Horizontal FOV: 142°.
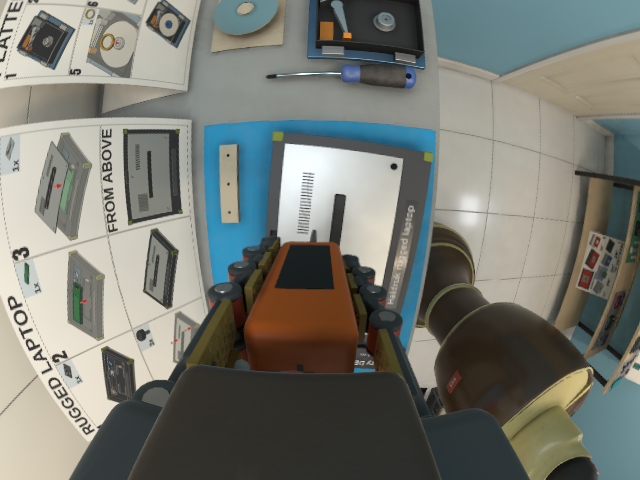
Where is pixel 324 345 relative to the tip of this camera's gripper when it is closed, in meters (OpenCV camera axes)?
(0.008, 0.011, -0.084)

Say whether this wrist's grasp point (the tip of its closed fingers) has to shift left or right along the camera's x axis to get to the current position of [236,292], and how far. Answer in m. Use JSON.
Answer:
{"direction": "left", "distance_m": 0.027}

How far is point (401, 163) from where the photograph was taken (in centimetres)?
30.6

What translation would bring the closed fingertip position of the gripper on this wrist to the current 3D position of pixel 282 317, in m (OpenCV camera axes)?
(-0.007, 0.003, -0.079)

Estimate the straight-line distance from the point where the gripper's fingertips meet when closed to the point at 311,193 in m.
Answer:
0.172

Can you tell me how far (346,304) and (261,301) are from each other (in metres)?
0.034

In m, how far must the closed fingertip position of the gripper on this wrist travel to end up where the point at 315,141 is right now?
0.196

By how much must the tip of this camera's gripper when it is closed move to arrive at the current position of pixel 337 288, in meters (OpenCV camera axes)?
(0.014, -0.004, -0.056)

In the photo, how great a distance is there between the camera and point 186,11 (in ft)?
0.803

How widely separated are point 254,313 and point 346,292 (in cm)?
4.1

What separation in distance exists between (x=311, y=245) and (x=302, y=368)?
0.310 ft

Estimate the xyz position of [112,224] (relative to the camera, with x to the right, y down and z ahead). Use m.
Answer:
(-0.253, -0.019, 0.243)

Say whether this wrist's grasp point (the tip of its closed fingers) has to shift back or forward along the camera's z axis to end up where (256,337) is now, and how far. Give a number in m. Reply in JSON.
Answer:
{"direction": "back", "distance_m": 0.084}

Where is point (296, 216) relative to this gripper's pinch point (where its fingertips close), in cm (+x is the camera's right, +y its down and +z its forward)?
(-2.3, -5.5, 15.9)

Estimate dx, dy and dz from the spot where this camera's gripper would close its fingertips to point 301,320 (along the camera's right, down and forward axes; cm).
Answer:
(0.0, 0.3, -8.0)

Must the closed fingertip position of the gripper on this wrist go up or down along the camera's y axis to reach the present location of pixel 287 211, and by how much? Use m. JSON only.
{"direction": "up", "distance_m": 0.061}

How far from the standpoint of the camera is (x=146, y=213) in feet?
0.933

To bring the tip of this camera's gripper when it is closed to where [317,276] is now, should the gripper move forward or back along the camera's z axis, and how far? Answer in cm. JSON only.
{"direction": "back", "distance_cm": 4.5}

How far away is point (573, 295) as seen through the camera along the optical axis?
3.988ft

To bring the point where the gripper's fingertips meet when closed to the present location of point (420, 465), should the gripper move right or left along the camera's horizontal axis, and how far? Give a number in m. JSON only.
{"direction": "right", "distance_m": 0.016}
